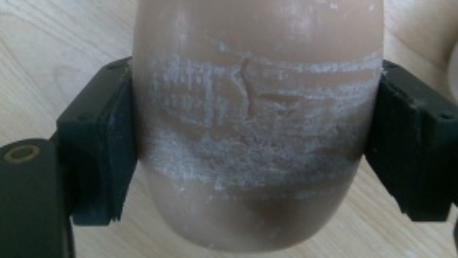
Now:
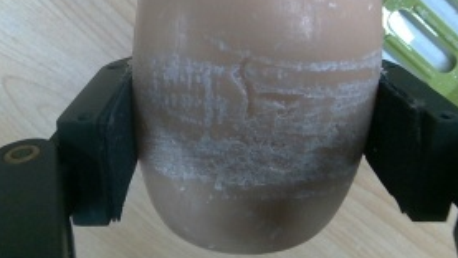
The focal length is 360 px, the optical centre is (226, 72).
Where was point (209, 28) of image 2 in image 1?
moved
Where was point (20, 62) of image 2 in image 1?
[79, 48]
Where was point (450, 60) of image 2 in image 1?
out of view
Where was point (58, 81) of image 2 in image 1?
hidden
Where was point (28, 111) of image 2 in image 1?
hidden
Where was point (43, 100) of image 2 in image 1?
hidden
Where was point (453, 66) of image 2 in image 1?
out of view
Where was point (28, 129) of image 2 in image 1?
hidden
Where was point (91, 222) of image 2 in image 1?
on the gripper
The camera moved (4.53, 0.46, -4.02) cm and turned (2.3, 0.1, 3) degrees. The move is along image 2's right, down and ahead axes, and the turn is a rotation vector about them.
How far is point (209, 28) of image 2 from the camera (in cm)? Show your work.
Same point in image 1: it moved, so can't triangulate
Depth ≈ 6.9 cm
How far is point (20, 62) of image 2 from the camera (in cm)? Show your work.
Same point in image 1: (79, 48)
Lens distortion: small
With the camera's turn undone = (79, 48) rotated by (-2.3, -0.1, -3) degrees = (78, 70)
Shift in x = 78 - 20 = 58 px
Pixels from centre = 78 - 226 = -148 px
Depth = (focal length × move right - pixels from centre × move ahead) / shift = (360 × 4.53 - (-148) × (-4.02)) / 58 = (1630.8 - 594.96) / 58 = 1035.84 / 58 = 17.9 cm
